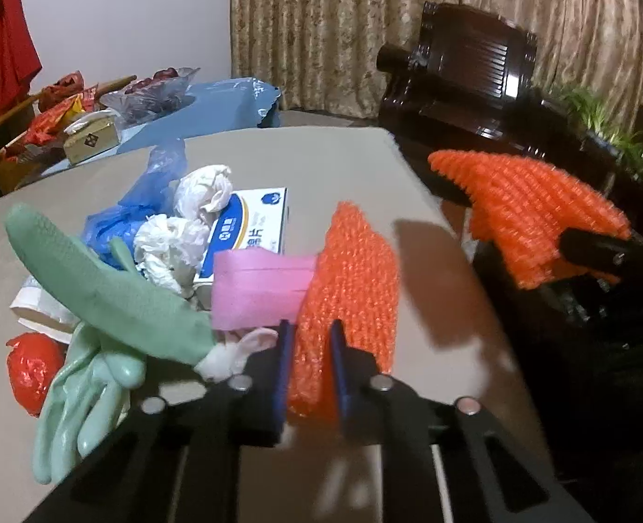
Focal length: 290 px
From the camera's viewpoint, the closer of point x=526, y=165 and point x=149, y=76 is point x=526, y=165.
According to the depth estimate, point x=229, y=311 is 127mm from the camera.
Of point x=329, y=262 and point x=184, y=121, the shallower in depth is point x=329, y=262.
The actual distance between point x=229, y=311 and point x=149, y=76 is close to 2082mm.
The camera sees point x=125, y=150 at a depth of 393mm.
